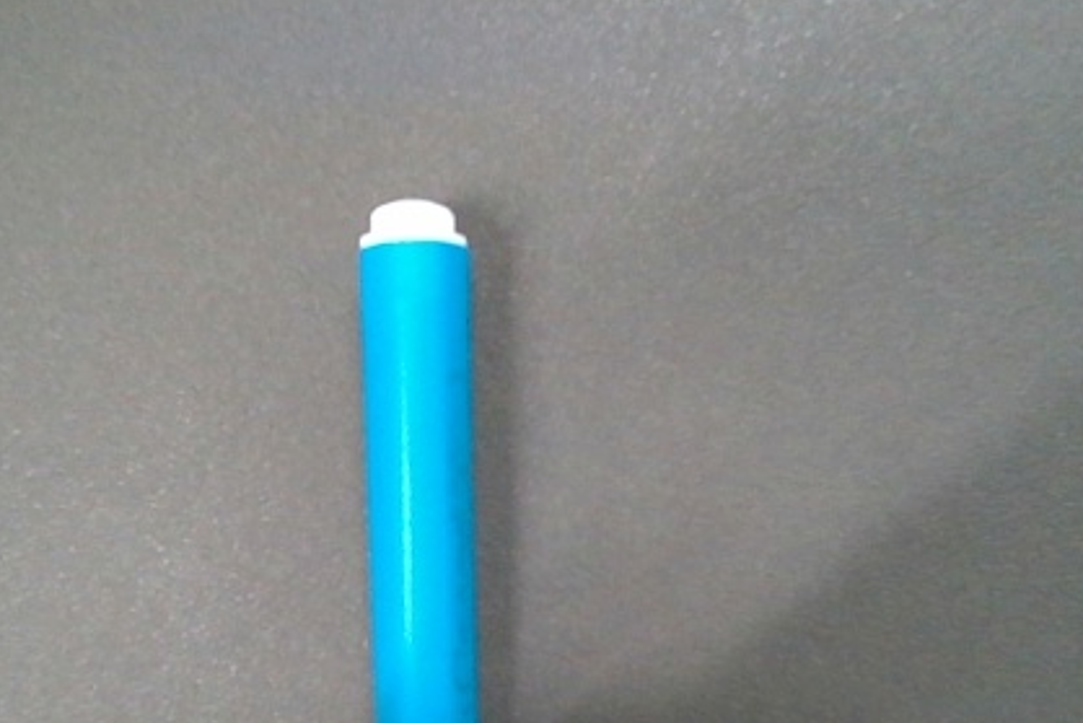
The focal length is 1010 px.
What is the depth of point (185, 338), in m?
0.16
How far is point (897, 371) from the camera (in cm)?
15.1
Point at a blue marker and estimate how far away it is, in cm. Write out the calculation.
Location: (418, 263)
Opposite edges: (373, 655), (474, 653)
Size in the image = √((474 - 373)² + (655 - 653)²) = 101 px
Real size ≈ 1.5 cm
Depth = focal length × real size / size in the image = 1010 × 1.5 / 101 = 15.0 cm
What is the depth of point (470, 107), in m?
0.15
